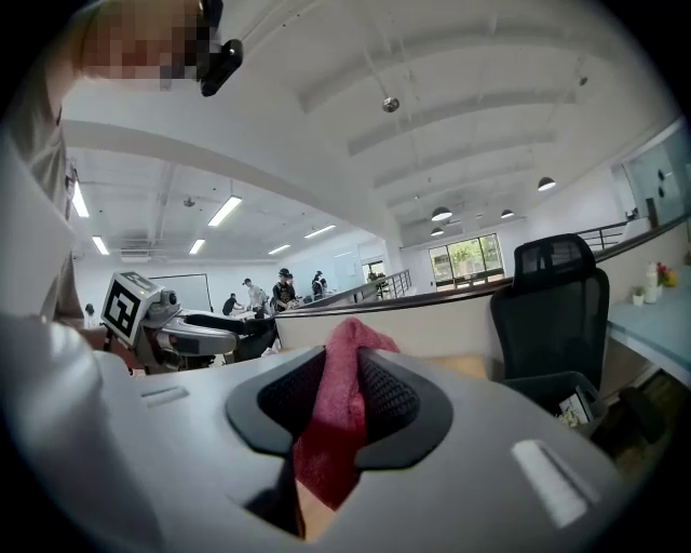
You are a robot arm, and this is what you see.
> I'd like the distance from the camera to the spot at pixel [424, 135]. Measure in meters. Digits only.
2.564
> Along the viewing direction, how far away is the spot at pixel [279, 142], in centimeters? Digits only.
134.0
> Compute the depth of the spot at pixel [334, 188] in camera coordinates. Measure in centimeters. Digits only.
227.9
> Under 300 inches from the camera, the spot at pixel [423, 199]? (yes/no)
yes
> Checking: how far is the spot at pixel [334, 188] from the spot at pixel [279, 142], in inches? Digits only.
42.2
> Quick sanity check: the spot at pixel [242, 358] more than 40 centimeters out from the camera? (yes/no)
yes
